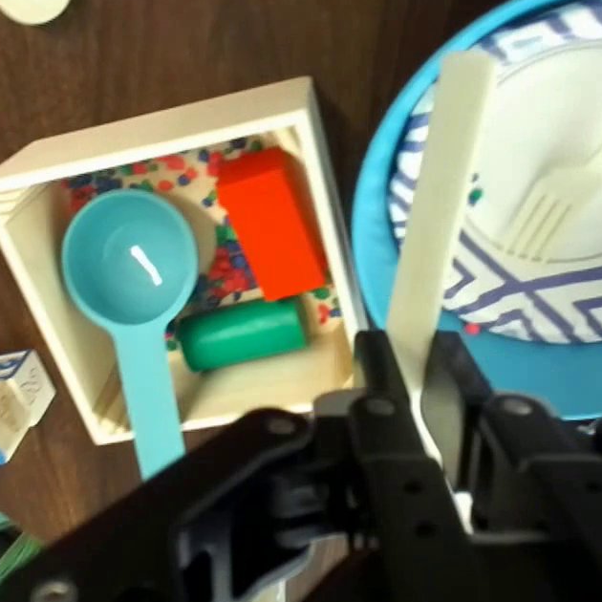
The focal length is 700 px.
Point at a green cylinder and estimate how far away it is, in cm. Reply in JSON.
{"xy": [243, 333], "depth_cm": 33.2}
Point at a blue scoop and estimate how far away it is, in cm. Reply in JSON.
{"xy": [128, 242], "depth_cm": 31.7}
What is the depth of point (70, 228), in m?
0.307
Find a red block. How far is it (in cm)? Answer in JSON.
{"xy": [260, 184], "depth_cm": 28.5}
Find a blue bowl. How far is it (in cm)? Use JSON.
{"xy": [591, 377], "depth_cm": 30.3}
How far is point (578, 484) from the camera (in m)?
0.098
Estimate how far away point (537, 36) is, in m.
0.233
